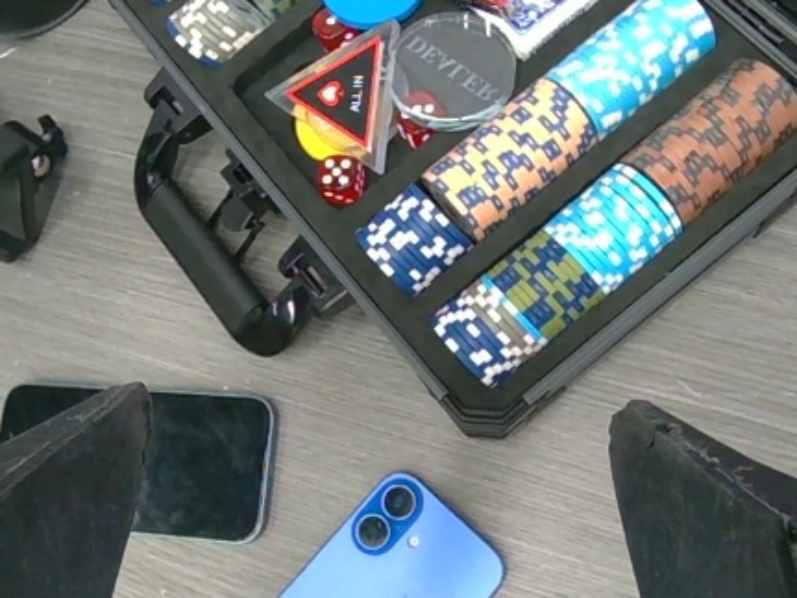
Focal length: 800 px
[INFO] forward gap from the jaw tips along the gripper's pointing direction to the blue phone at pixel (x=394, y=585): 55 mm
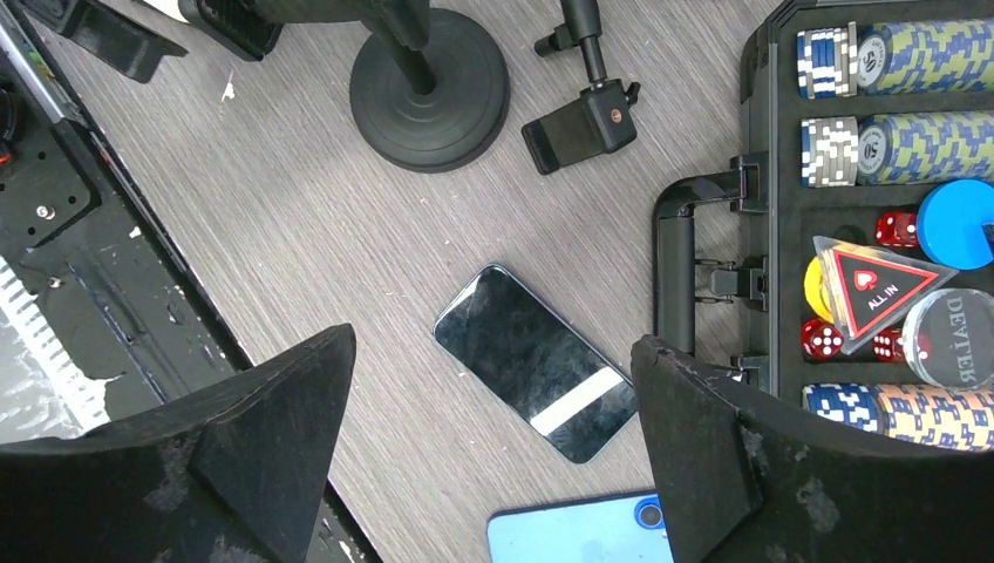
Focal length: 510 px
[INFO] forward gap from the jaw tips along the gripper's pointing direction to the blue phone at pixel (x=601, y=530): 10 mm
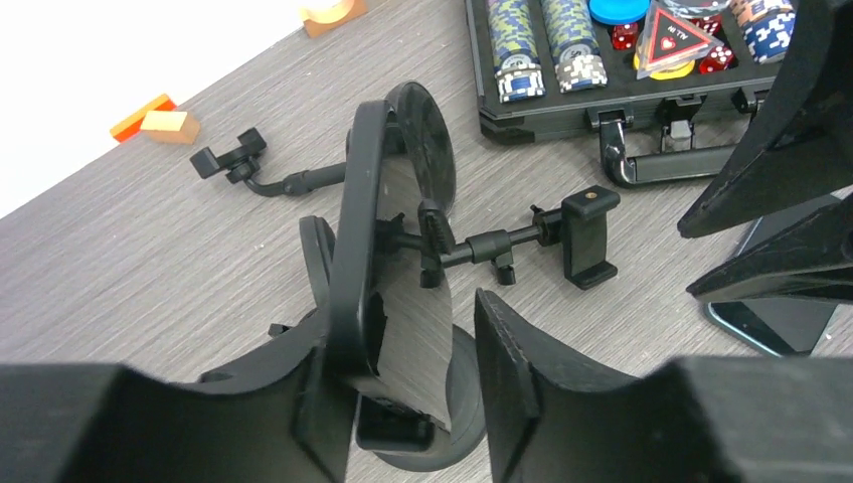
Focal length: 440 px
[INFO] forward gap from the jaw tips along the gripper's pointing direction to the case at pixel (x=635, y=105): 236 mm
